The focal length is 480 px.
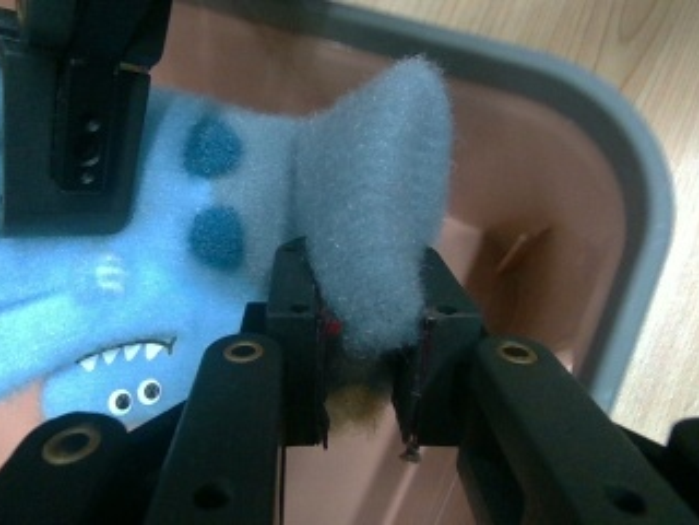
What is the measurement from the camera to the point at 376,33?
12.0cm

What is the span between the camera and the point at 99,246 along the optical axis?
0.099 meters

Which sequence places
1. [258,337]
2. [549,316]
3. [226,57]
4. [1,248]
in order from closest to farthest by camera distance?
[258,337] < [1,248] < [549,316] < [226,57]

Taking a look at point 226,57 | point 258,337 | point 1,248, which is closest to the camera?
point 258,337

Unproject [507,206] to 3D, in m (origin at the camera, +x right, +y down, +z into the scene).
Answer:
(0.052, -0.018, 0.162)

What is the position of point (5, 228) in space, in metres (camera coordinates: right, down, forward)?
(-0.067, -0.007, 0.086)

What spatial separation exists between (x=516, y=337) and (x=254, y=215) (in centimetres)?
5.1

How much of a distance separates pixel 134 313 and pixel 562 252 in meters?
0.115

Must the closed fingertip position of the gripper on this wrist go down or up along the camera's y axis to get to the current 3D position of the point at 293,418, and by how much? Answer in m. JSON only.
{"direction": "down", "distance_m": 0.018}

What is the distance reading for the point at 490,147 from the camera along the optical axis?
5.48 inches

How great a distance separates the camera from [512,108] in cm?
12.1

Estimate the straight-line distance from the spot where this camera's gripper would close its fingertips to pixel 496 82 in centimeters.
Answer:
6.2

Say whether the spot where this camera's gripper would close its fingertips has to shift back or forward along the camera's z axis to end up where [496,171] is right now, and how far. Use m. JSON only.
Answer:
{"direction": "forward", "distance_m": 0.034}

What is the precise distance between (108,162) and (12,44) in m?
0.025

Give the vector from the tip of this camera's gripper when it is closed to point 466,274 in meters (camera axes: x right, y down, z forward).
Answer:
(0.044, -0.003, 0.071)

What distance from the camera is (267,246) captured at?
9.1 cm

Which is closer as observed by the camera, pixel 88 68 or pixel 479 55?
pixel 88 68

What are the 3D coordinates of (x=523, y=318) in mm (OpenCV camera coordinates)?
(57, 18, 162)

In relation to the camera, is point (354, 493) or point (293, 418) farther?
point (354, 493)

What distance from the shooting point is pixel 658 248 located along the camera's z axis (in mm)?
97

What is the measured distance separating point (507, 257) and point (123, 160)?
0.430 feet

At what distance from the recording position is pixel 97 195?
0.302 ft

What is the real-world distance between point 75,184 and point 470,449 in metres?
0.085

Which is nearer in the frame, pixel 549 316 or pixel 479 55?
pixel 479 55

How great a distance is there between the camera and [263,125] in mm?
90

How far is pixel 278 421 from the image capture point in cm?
5.7

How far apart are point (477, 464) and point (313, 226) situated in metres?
0.048
